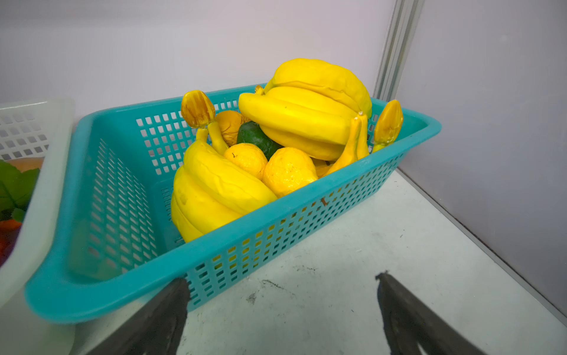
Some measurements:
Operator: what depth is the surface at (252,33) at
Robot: That's 334 mm.
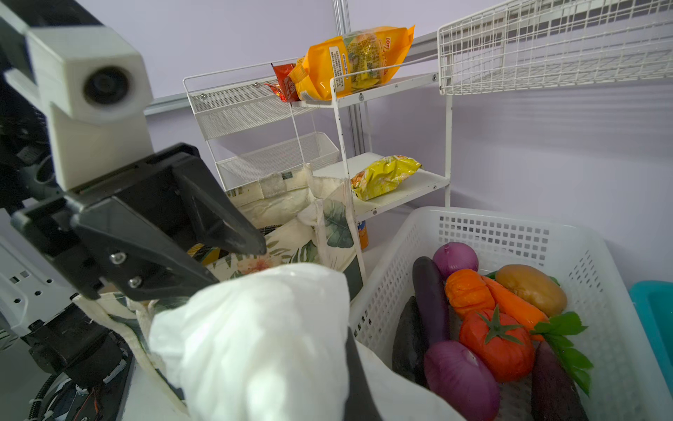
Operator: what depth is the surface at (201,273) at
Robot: That's 124 mm.
